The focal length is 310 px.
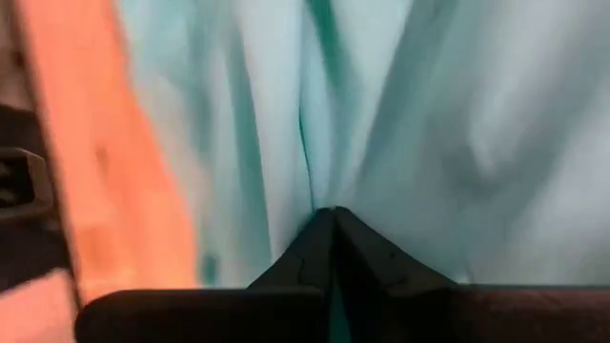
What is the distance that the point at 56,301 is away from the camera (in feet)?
0.80

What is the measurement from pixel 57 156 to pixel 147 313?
259 millimetres

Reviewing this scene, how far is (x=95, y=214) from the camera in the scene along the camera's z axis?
21.5cm

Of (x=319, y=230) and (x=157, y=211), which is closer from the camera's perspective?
(x=319, y=230)

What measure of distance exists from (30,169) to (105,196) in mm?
69

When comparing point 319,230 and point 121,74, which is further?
point 121,74

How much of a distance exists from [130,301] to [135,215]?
185 mm

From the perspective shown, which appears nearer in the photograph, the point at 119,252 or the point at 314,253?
the point at 314,253

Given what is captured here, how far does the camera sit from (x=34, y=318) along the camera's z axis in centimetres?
24.1

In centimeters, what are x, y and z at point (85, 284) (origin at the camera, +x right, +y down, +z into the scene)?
(-16.4, 8.3, 22.9)

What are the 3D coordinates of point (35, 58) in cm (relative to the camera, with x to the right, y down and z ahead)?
(-20.2, -8.6, 23.0)

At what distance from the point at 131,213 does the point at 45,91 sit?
4.84 inches

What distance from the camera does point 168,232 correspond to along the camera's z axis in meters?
0.18

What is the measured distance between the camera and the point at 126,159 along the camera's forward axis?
19.5 centimetres

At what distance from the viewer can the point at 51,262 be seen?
24.2 centimetres

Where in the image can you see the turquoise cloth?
(319, 186)

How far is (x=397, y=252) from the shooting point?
72 millimetres

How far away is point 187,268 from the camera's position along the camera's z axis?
0.588 feet
